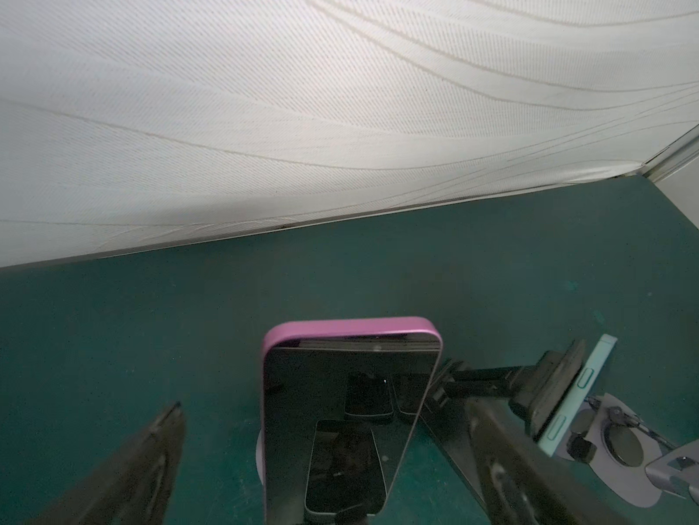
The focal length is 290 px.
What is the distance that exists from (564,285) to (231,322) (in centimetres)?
39.4

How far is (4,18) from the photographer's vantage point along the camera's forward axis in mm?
123

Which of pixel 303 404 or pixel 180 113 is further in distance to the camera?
pixel 180 113

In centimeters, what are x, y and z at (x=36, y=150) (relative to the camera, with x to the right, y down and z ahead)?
(-21.1, -7.0, 17.7)

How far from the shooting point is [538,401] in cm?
17.3

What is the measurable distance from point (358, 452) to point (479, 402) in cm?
7.7

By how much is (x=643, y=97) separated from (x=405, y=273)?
352 millimetres

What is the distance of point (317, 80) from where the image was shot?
0.678 feet

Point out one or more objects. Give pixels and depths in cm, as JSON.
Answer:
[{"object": "pink phone", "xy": [347, 409], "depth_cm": 12.7}]

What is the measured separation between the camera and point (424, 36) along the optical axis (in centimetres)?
20.8

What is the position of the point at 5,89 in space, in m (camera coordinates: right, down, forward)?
(-0.193, -0.090, 0.145)

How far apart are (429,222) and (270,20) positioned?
27.8cm

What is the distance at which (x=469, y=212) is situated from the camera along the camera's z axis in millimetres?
410

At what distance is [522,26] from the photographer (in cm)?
22.9

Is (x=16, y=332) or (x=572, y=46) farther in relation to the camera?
(x=572, y=46)

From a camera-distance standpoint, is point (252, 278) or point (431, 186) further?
point (431, 186)

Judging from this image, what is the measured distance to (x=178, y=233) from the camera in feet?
0.968

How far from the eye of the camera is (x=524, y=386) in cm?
18.7
